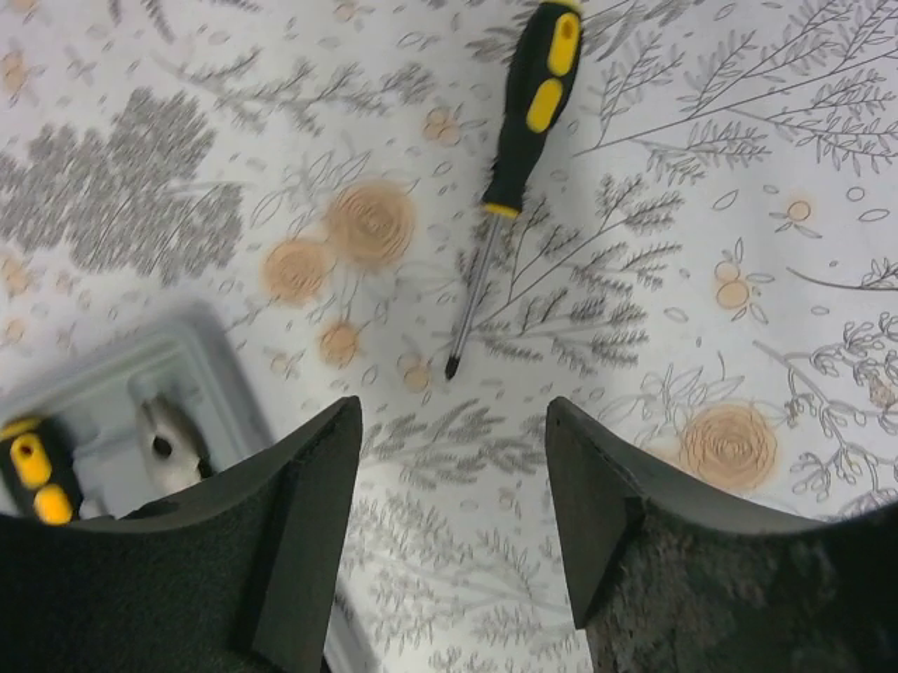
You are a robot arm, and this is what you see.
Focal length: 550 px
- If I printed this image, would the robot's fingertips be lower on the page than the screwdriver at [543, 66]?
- Yep
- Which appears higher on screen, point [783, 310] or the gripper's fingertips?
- Point [783, 310]
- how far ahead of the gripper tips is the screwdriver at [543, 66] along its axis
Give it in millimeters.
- 133 millimetres
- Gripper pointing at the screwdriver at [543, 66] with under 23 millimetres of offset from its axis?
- Nope
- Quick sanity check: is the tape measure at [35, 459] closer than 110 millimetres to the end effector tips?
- Nope
